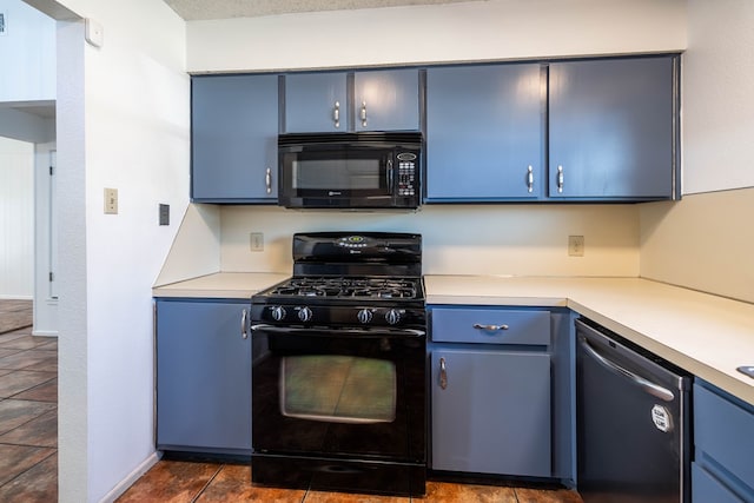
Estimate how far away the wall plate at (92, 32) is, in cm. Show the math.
Edge pixels: (93, 20), (94, 47)
Actual span: about 10.2 cm
Span in the image = sqrt((94 - 93)^2 + (47 - 20)^2) = 27 px
Focal length: about 370 px
Distance from the camera = focal length * actual span / span in the image = 370 * 10.2 / 27 = 139.8 cm
